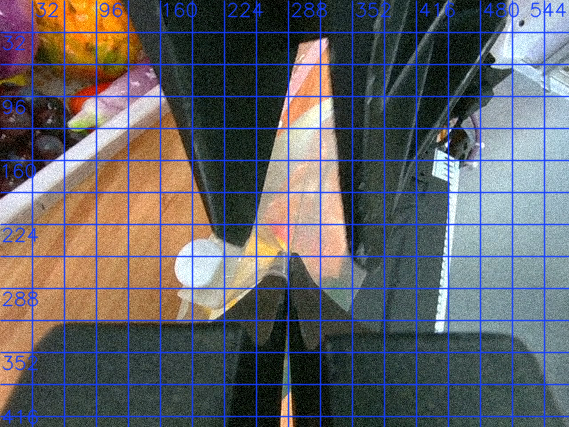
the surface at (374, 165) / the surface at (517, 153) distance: 0.617 meters
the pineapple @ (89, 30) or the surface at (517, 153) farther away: The surface at (517, 153)
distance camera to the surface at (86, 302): 0.304 meters
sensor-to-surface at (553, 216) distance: 0.534 meters
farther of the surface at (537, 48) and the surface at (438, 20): The surface at (537, 48)
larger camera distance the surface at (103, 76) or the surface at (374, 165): The surface at (103, 76)
